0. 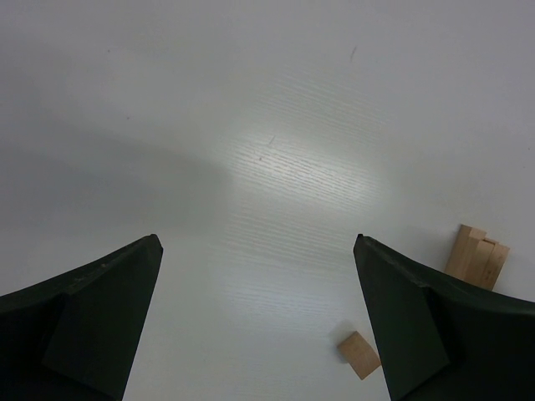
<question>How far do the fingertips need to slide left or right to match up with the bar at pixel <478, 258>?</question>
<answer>24.4 cm right</answer>
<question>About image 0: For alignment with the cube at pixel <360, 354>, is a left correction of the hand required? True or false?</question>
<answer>False</answer>
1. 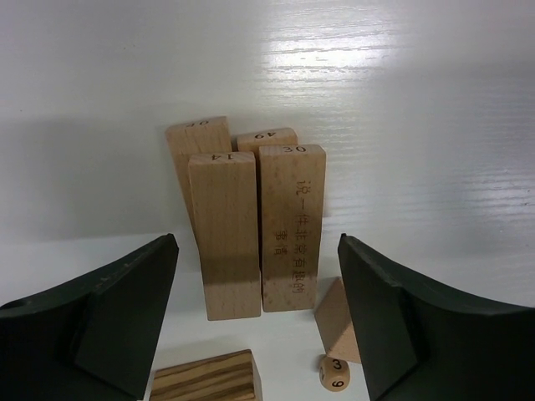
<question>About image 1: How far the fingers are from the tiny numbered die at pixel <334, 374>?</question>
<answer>About 10.8 cm</answer>
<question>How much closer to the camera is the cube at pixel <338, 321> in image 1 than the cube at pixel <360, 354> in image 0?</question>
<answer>18.3 cm</answer>
